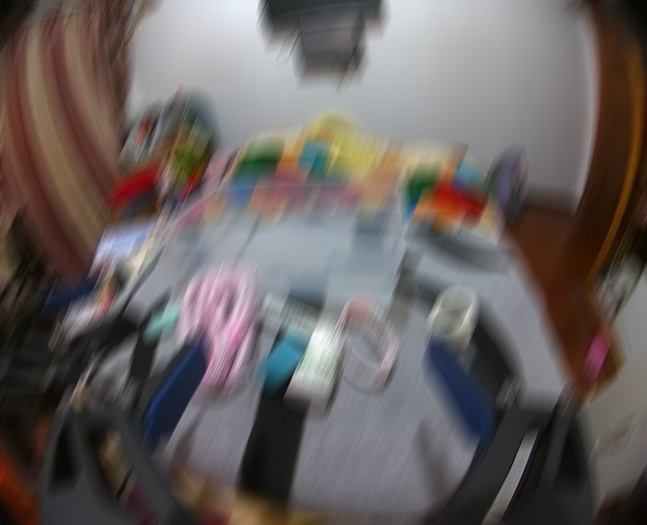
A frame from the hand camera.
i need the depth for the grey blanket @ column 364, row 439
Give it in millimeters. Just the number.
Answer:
140
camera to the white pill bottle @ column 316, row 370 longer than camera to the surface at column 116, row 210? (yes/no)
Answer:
no
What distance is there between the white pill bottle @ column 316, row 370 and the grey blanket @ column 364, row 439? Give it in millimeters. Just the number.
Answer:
60
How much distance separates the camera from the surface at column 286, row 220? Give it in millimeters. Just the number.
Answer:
370
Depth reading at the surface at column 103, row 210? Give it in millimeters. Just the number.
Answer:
1244
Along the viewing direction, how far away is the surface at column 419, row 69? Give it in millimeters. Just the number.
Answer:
1183
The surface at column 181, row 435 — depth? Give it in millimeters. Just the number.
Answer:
141
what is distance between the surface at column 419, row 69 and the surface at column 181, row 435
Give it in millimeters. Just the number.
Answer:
1843
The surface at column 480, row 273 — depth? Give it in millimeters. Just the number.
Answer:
244
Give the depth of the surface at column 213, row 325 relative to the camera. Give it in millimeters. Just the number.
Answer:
193
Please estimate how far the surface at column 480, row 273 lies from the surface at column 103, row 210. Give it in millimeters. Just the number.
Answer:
1990
